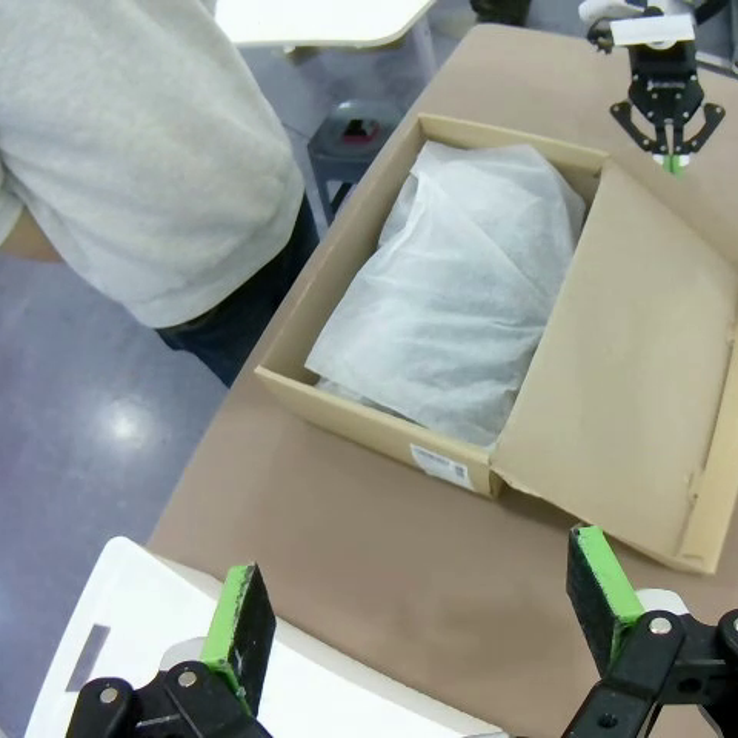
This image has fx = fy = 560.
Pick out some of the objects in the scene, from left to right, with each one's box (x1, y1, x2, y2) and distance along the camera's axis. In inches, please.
- white table: [26, 538, 497, 738], 19.1 in
- white tissue paper: [306, 141, 586, 446], 17.9 in
- dark plastic stool: [308, 100, 403, 223], 55.6 in

